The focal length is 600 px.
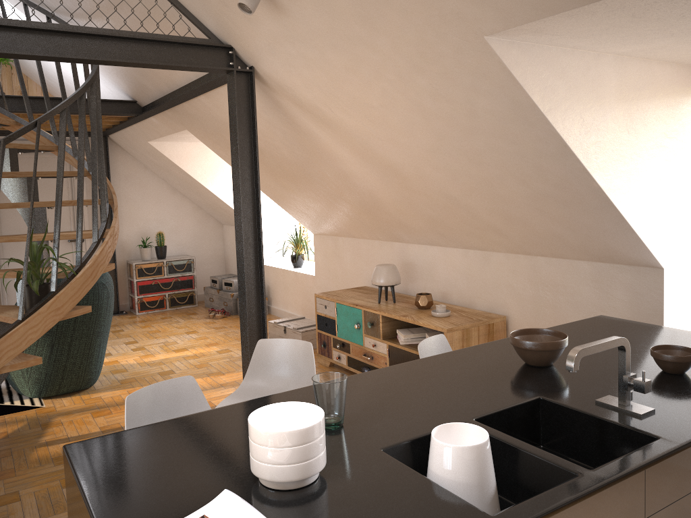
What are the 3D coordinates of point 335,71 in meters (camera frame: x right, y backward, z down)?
(-0.06, -3.34, -0.91)

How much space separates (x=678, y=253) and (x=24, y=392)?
15.5 ft

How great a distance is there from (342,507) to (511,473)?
0.53 m

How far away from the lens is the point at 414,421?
67.7 inches

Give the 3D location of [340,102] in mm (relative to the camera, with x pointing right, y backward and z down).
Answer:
(-31, -3616, -795)

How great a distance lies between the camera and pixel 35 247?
3.77 metres

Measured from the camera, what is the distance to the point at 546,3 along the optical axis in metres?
2.15

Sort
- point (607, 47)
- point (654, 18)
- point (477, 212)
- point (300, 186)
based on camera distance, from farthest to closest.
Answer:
1. point (300, 186)
2. point (477, 212)
3. point (607, 47)
4. point (654, 18)

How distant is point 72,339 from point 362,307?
2.29m

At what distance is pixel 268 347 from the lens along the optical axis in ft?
9.65

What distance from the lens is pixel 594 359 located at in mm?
2237

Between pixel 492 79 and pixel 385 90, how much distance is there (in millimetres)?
720

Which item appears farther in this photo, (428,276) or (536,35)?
(428,276)

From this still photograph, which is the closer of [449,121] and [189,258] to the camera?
[449,121]

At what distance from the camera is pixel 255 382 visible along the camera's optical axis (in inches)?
115

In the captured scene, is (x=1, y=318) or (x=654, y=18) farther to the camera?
(x=1, y=318)

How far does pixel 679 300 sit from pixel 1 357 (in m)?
3.83

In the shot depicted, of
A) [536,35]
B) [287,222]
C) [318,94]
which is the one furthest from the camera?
[287,222]

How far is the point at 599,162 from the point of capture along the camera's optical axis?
2925 millimetres

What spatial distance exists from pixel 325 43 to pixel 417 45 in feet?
1.99

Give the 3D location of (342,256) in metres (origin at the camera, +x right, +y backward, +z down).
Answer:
(-0.03, -6.09, 0.23)

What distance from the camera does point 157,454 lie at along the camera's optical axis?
1.57m

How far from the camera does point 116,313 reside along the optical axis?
26.1ft
